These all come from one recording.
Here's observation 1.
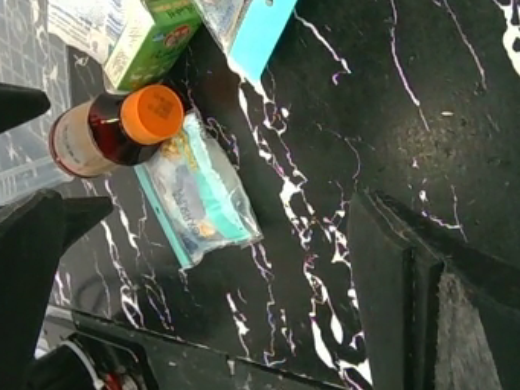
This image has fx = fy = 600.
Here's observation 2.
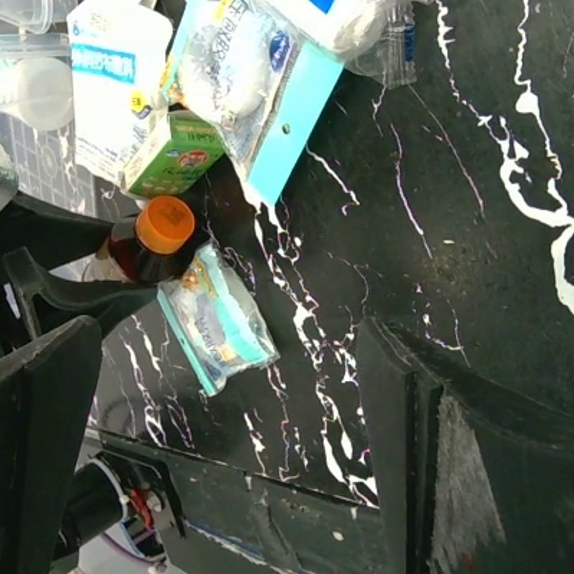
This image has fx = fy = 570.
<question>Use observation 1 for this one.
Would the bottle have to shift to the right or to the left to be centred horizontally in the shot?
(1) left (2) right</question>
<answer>(2)</answer>
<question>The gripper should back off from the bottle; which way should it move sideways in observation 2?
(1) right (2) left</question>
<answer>(1)</answer>
